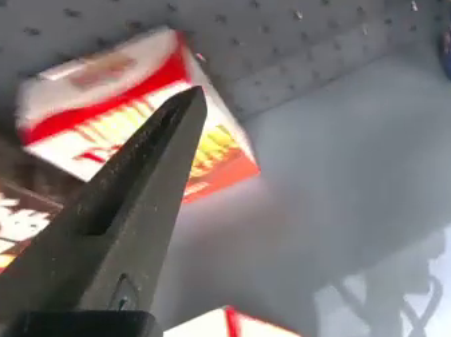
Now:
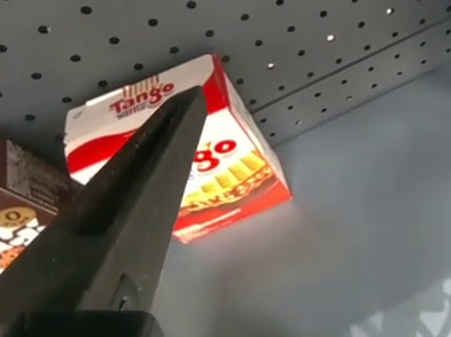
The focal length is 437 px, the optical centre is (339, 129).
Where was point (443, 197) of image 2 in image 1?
[405, 170]
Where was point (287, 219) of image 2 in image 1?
[254, 193]
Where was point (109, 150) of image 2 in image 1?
[69, 124]
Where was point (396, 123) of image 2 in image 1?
[362, 99]
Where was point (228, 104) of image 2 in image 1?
[190, 79]
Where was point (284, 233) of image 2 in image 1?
[251, 206]
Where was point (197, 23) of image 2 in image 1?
out of view
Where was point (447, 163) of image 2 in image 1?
[410, 138]
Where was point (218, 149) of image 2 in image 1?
hidden
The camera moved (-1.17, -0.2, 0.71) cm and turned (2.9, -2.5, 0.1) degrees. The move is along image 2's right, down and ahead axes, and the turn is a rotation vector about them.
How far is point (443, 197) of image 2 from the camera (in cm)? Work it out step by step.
Same point in image 1: (405, 170)
Lens distortion: small
Without the rotation = (405, 170) rotated by (-2.9, 2.5, -0.1) degrees = (425, 193)
Disparity in x = 425 − 443 = -18 px
Pixels from centre = 425 − 339 = 86 px
Depth = (focal length × move right − pixels from centre × move ahead) / disparity = (437 × (-1.17) − 86 × 0.71) / (-18) = (-511.29 − 61.06) / (-18) = -572.35 / (-18) = 31.8 cm
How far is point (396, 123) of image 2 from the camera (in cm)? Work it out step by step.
Same point in image 1: (362, 99)
Lens distortion: small
Without the rotation = (362, 99) rotated by (-2.9, 2.5, -0.1) degrees = (381, 121)
Disparity in x = 381 − 396 = -15 px
Pixels from centre = 381 − 339 = 42 px
Depth = (focal length × move right − pixels from centre × move ahead) / disparity = (437 × (-1.17) − 42 × 0.71) / (-15) = (-511.29 − 29.82) / (-15) = -541.11 / (-15) = 36.1 cm
